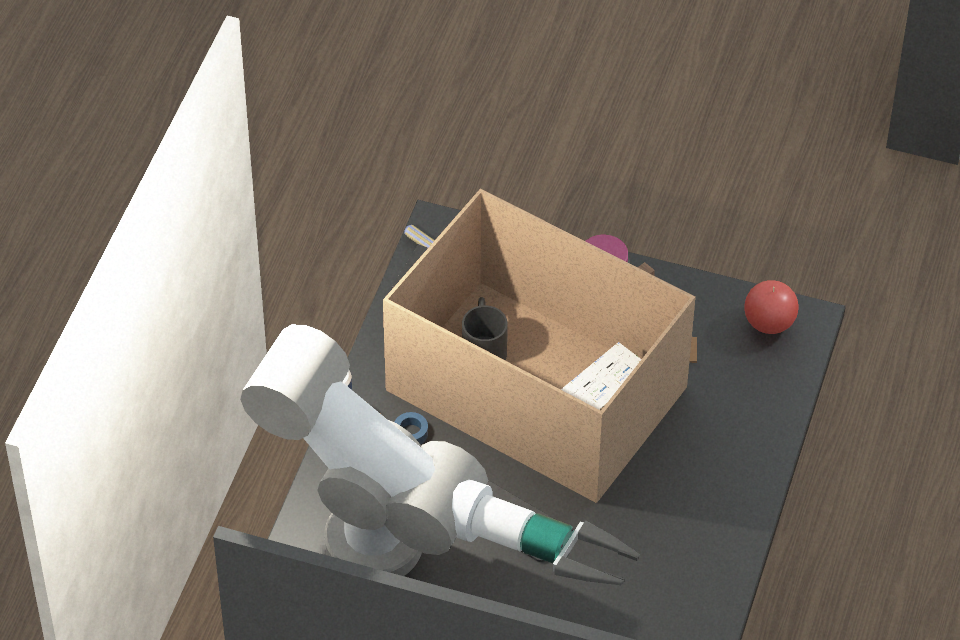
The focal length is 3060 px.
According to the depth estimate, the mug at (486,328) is 4.71 m from the camera.
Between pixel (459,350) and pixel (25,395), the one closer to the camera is pixel (459,350).
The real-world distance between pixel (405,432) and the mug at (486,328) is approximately 0.42 m.
